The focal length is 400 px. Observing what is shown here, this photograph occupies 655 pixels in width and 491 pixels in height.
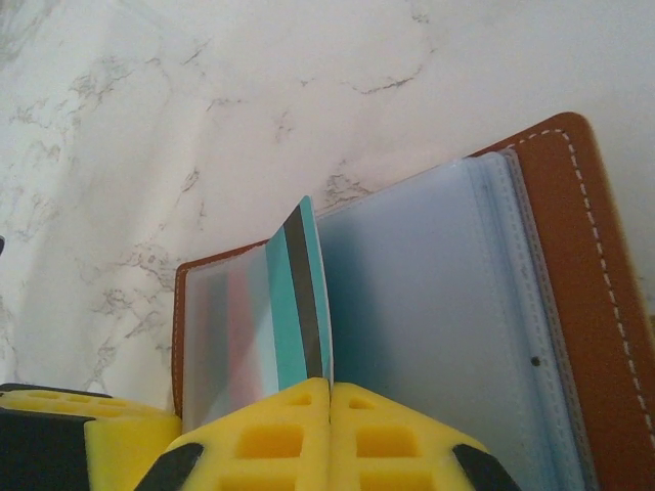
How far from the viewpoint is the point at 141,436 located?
0.137 m

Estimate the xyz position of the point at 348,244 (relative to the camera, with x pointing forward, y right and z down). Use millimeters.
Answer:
(121, 6, -1)

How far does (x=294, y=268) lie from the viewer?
11.6cm

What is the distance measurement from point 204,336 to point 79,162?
0.190 m

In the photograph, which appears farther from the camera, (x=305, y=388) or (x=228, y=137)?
(x=228, y=137)

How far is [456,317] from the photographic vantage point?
0.094 metres

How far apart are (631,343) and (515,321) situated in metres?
0.021

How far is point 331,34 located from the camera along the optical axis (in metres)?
0.153

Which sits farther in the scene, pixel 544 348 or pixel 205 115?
pixel 205 115

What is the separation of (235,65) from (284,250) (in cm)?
11.0

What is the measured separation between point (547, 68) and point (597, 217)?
46 millimetres

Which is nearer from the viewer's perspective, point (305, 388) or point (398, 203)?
point (305, 388)

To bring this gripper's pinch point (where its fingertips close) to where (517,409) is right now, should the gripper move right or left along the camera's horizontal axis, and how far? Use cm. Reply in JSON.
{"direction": "right", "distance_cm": 4.0}

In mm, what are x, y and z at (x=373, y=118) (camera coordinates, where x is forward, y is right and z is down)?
(135, 15, -44)

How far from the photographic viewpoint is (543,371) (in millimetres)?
85

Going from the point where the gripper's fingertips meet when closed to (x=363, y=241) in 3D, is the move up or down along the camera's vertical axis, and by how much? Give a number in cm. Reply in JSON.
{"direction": "up", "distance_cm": 3.8}

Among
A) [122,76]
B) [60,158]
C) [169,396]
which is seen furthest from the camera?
[60,158]

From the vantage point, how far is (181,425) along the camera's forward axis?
158 mm

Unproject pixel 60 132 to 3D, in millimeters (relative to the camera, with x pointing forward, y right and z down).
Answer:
(305, -204, -89)

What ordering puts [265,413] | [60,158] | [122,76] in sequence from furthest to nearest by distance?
1. [60,158]
2. [122,76]
3. [265,413]

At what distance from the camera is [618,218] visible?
0.082 metres

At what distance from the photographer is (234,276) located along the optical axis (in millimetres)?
154

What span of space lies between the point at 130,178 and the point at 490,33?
195 mm

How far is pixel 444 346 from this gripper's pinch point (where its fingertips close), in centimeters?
3.0

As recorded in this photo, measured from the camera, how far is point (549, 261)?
0.287 ft

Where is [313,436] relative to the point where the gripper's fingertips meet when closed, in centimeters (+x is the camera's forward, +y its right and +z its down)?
(-2.7, -0.3, -0.5)

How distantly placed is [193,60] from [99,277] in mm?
130
